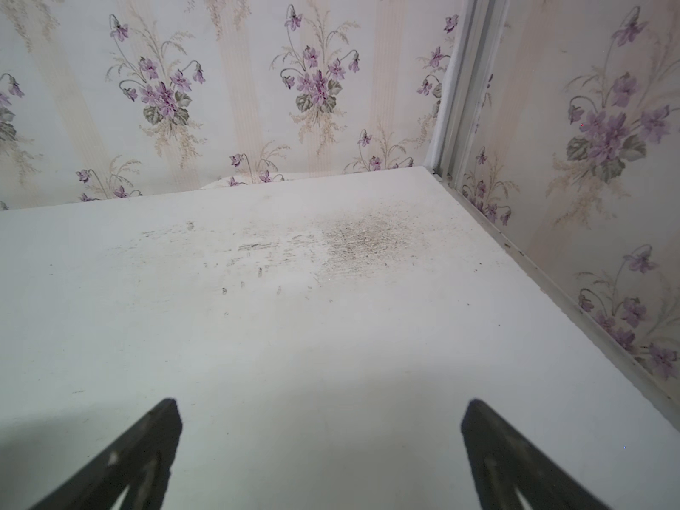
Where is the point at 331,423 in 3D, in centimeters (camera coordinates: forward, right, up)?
(19.0, -0.7, -10.5)

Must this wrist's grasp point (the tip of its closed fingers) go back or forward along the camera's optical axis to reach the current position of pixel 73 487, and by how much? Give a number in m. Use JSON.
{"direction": "back", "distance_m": 0.038}

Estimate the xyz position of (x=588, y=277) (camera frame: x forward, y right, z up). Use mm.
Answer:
(323, 258, -22)

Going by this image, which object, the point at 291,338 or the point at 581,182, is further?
the point at 581,182

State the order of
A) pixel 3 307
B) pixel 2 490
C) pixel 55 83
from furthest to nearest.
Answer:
pixel 55 83, pixel 3 307, pixel 2 490

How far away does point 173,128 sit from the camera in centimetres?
42.0

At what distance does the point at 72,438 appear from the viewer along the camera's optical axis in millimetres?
175

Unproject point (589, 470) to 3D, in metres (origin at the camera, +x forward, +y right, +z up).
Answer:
(0.178, 0.143, -0.116)

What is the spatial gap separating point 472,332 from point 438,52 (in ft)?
1.324

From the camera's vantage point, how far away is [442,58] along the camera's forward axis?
45.4 centimetres

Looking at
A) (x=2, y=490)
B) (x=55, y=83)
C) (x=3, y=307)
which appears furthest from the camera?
(x=55, y=83)

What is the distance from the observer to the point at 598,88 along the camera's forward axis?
0.979ft

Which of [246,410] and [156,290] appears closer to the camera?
[246,410]

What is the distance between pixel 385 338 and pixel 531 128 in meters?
0.317

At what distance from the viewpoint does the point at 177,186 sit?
0.464 metres

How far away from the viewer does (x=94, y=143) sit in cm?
39.7

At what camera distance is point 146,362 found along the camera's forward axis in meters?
0.216

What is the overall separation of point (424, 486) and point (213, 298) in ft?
0.702

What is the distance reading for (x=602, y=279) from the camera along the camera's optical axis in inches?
12.25

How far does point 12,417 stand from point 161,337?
0.333ft

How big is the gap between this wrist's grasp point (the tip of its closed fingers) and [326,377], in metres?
0.124

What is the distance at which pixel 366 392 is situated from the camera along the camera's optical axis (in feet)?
0.678

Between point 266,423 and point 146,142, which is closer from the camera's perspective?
point 266,423

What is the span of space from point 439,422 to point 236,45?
0.472 m

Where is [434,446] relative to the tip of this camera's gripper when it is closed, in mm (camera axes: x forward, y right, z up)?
(88, 65, -61)

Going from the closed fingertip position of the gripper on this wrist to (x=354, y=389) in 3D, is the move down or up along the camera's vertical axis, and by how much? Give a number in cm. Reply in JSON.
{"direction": "down", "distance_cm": 4.0}
